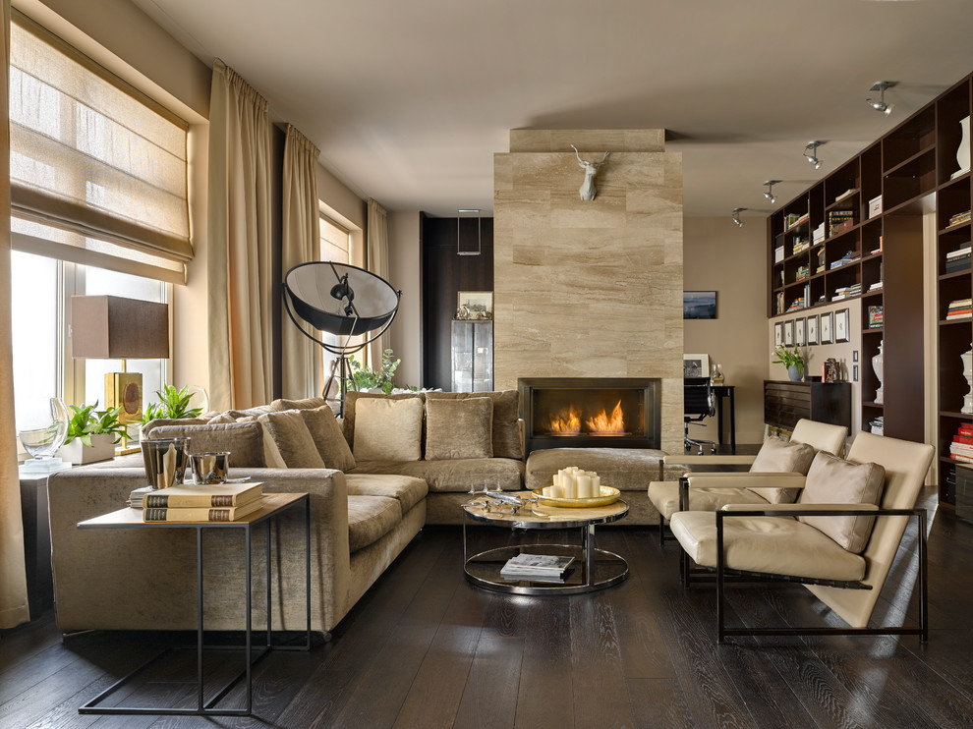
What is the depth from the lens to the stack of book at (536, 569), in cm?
359.2
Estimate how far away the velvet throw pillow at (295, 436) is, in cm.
377.5
